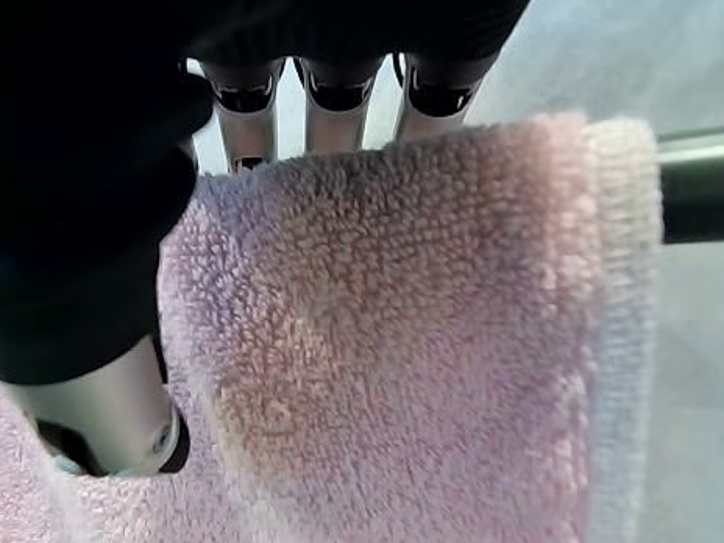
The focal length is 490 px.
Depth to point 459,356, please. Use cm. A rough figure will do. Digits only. 10
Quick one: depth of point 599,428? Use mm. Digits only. 95
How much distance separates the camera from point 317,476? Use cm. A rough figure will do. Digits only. 11
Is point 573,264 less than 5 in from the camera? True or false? True.
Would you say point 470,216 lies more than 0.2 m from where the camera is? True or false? False.
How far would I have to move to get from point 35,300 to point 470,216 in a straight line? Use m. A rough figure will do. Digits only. 0.07
